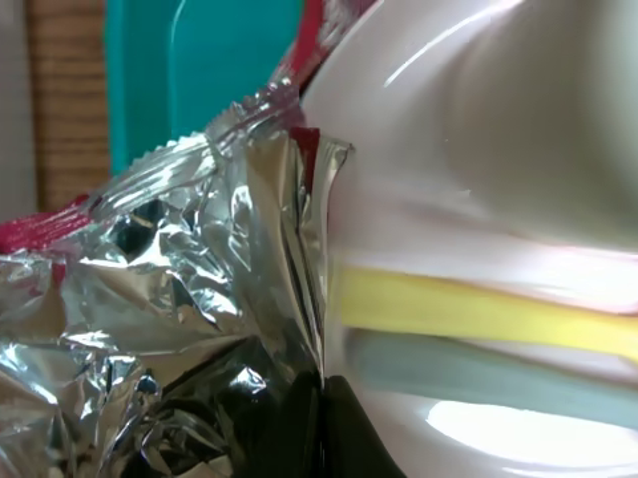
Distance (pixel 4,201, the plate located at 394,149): 6 in
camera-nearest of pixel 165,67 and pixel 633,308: pixel 633,308
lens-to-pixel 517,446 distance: 6 in
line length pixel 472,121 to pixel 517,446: 4 in
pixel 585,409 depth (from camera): 5 in
